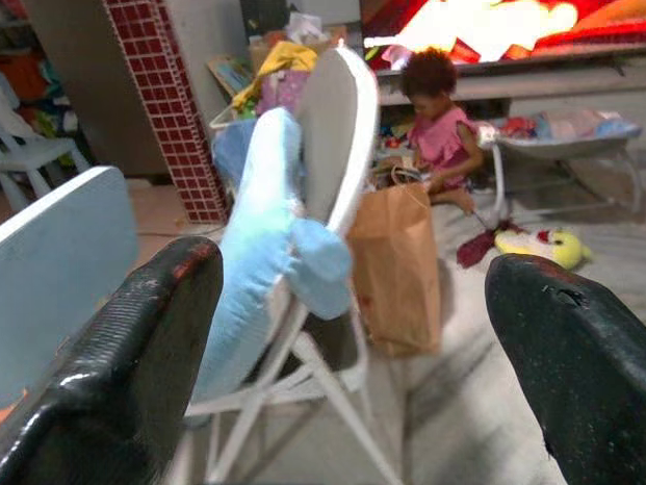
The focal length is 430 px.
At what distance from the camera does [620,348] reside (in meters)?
0.061

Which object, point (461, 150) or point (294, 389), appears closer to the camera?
point (294, 389)

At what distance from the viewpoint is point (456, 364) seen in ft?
3.268

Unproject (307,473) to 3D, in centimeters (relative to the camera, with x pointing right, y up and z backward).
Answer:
(-3.1, -46.5, -84.7)

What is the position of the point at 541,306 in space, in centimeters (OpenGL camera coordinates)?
(4.0, -1.2, -7.6)

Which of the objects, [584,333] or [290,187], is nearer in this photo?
[584,333]

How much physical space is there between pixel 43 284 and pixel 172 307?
60.3 cm

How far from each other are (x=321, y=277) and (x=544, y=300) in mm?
343

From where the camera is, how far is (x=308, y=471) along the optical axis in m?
0.847

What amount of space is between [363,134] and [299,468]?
0.726 metres

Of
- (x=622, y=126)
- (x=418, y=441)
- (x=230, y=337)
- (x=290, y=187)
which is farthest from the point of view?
(x=622, y=126)

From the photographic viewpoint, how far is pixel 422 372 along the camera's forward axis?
994 millimetres

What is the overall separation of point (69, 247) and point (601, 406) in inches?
26.47

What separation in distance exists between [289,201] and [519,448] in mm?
714

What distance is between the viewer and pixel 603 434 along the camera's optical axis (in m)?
0.063

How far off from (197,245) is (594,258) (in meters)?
1.391

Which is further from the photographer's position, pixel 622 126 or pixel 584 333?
pixel 622 126

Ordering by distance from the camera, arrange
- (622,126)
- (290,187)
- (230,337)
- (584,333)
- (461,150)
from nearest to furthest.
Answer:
1. (584,333)
2. (230,337)
3. (290,187)
4. (622,126)
5. (461,150)

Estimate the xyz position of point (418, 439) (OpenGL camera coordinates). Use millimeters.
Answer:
(198, -407, -866)

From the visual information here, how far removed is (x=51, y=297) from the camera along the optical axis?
22.62 inches

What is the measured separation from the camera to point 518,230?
1315 millimetres

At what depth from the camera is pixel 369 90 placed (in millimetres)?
444

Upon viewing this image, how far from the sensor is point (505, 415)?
87.9 cm
